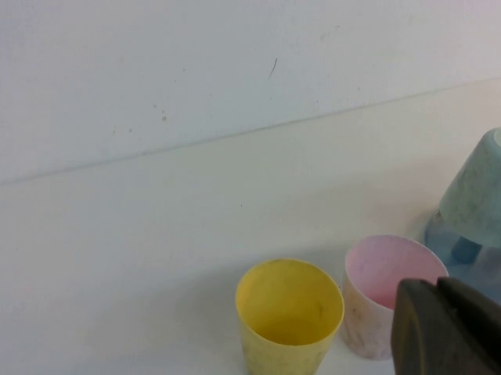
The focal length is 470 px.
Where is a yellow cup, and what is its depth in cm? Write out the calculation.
Position in the image: (290, 317)
Edge pixels: (239, 316), (343, 316)
Apparent size = 343 - 239 = 104 px
Physical size ≈ 8.3 cm
Distance from the camera = focal length · physical size / apparent size = 470 · 8.3 / 104 = 37.5 cm
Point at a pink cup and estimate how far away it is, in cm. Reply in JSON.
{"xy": [387, 294], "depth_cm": 42.5}
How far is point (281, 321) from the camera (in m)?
0.419
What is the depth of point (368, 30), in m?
0.633
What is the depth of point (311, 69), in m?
0.637
